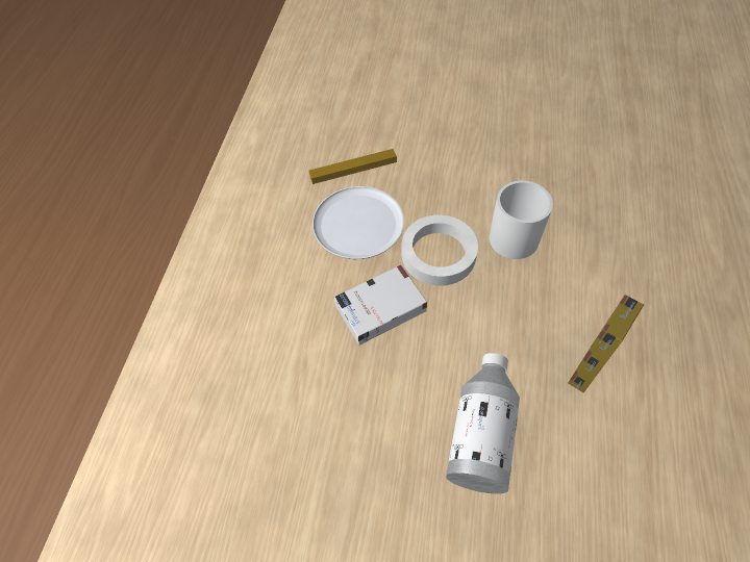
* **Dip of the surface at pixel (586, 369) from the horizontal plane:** 90°
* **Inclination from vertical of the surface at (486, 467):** 81°
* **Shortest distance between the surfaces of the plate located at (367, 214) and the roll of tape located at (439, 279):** 0.008 m
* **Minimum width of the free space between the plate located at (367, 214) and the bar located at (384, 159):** 0.034 m
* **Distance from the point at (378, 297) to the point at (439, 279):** 0.088 m
